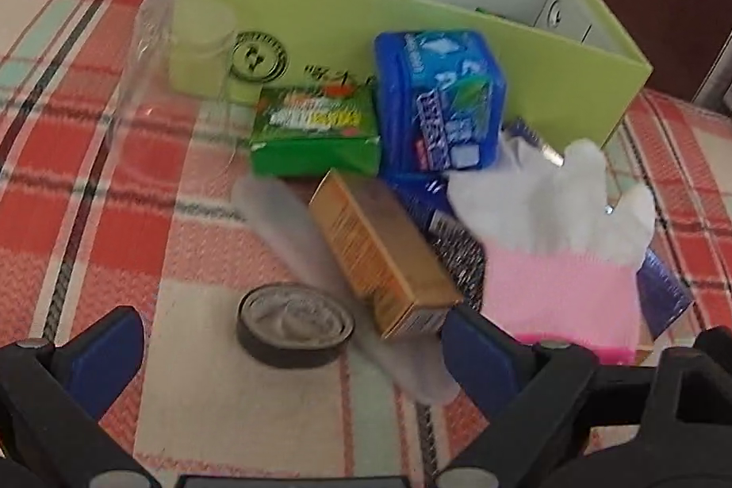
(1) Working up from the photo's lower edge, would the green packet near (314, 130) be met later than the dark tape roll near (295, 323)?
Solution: yes
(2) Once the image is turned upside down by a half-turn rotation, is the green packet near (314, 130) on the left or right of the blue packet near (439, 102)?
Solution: right
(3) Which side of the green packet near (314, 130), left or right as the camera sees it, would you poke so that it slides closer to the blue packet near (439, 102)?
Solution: left
